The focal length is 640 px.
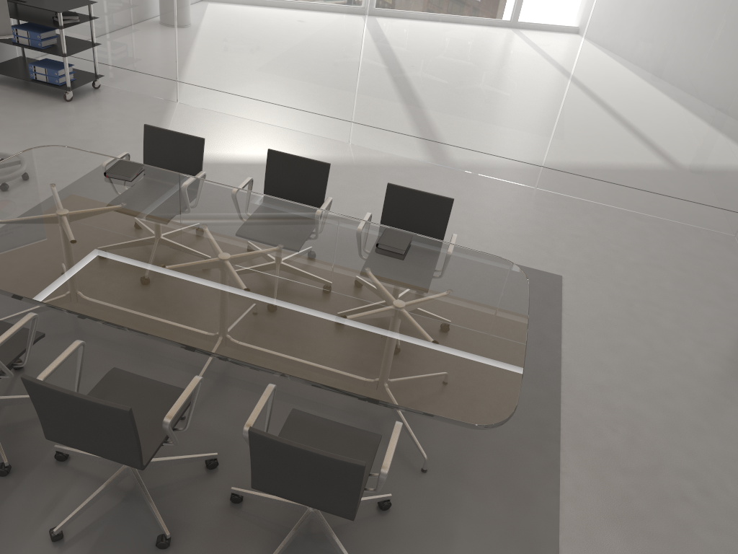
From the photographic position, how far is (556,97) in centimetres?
566

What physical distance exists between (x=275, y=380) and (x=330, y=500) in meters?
1.27

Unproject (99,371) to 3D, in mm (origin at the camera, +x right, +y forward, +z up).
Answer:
(-1430, 3394, -500)

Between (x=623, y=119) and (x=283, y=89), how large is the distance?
318 centimetres

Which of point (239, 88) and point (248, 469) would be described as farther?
point (239, 88)

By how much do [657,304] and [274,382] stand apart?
2945 millimetres

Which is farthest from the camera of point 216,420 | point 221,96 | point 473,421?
point 221,96

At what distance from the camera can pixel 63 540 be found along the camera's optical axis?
8.54 ft

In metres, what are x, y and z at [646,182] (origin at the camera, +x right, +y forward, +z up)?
(2.54, 5.85, 0.86)

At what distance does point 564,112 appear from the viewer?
225 inches

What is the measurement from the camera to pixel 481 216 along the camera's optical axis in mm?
5496

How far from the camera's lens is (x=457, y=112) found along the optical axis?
596 centimetres

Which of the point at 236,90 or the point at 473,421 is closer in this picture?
the point at 473,421

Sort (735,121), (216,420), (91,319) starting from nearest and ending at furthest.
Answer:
(91,319)
(216,420)
(735,121)

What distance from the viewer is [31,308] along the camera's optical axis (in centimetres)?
353

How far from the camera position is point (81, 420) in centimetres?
231

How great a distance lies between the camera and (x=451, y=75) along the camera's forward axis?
19.0 feet

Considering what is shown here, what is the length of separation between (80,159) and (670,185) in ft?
16.0

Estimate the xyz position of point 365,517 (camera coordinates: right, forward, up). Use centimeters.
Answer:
(-2, 289, -109)

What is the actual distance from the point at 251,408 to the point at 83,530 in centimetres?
96

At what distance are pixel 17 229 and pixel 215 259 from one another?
3.17 feet

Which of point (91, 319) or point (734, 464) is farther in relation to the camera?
point (734, 464)

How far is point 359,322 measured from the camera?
289cm
